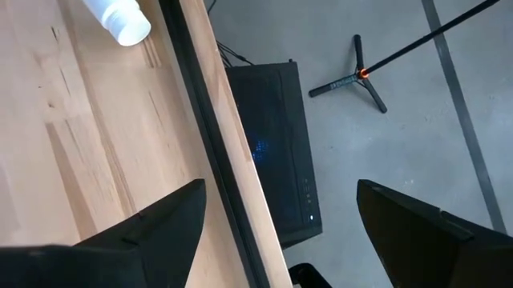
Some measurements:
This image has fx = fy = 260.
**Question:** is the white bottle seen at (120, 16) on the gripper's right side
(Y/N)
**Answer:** N.

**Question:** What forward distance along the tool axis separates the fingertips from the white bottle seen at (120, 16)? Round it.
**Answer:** Estimated 17 cm.

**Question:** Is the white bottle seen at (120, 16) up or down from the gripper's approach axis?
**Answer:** It's up.

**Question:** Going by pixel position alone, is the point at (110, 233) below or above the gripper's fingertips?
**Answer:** In the image, the point at (110, 233) is below the gripper's fingertips.

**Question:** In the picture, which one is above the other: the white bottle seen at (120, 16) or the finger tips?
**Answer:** The white bottle seen at (120, 16) appears above the finger tips in the picture.

